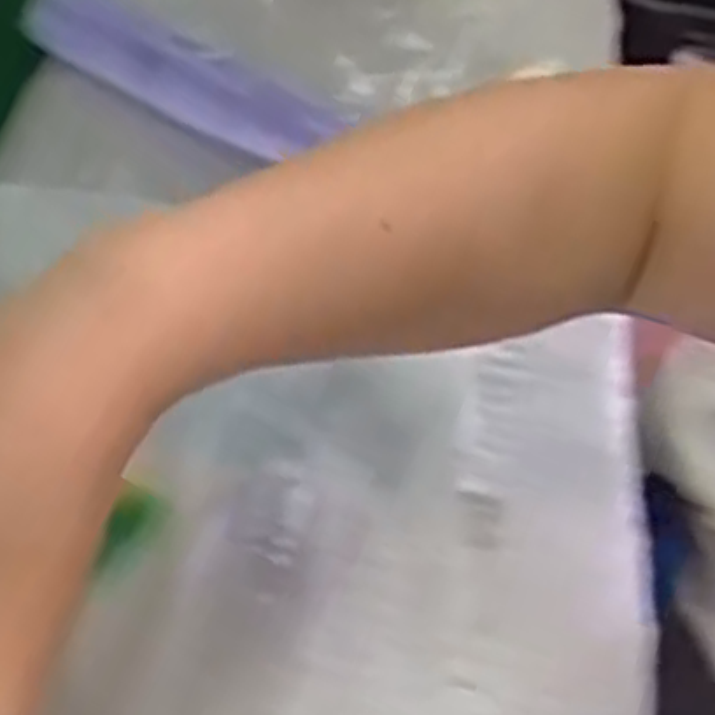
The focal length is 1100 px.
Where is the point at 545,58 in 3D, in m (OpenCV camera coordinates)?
(0.122, -0.194, 0.716)

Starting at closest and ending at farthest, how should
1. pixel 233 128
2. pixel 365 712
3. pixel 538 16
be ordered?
pixel 365 712 → pixel 233 128 → pixel 538 16

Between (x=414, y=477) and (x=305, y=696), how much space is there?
10.6 cm

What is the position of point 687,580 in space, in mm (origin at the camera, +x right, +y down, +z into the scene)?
(222, 149, 779)

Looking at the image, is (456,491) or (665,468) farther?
(665,468)

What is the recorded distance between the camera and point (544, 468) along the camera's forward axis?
480 millimetres

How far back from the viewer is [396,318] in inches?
12.61

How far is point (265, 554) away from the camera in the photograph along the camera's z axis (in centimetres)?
43.7

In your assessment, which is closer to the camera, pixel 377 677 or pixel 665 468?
pixel 377 677

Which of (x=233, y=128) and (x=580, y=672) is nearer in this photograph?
(x=580, y=672)

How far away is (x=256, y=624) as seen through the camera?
422 millimetres

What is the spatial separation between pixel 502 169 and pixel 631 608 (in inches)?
8.15

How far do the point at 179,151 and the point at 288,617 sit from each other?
10.72 inches

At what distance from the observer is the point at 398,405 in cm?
49.8

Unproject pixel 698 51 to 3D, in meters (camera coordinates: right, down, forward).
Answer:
(0.280, -0.252, 0.917)

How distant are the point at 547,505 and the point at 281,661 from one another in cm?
12.9

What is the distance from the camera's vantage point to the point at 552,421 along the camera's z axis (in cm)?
50.1

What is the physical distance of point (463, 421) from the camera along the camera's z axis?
0.494 metres

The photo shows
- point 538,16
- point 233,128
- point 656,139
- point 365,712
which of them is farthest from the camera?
point 538,16

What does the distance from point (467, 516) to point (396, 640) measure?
0.202 feet

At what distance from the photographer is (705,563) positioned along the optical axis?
747mm

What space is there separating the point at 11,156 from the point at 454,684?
386mm

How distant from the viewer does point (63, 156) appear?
1.982 feet
